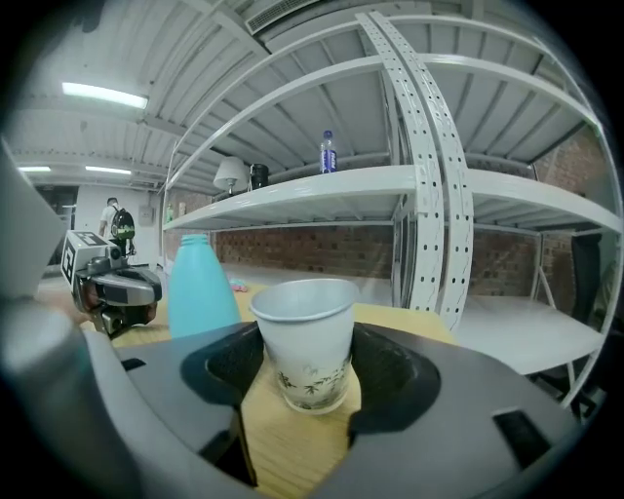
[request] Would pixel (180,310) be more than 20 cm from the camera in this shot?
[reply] No.
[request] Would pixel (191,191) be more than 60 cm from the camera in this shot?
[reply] Yes.
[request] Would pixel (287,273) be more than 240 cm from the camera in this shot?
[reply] No.
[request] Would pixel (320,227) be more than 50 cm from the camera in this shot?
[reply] Yes.
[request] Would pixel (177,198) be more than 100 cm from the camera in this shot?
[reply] Yes.
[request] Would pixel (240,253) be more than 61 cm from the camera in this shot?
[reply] Yes.
